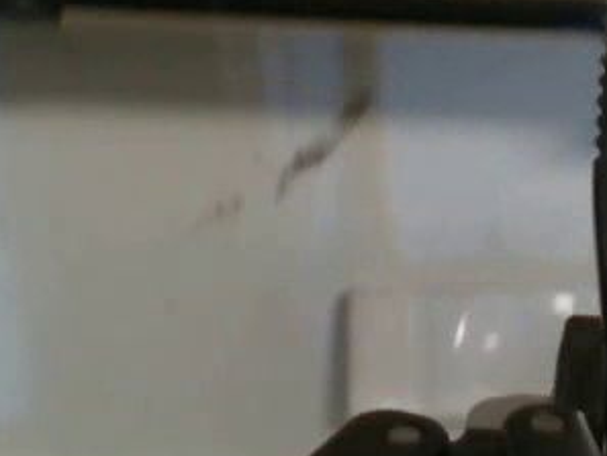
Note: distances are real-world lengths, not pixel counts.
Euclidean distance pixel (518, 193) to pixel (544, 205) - 1.0 cm
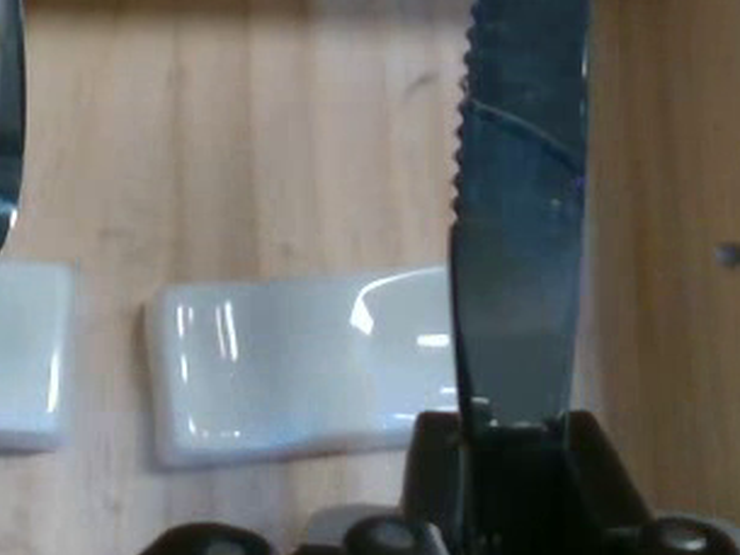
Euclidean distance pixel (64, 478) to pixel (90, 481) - 0.5 cm
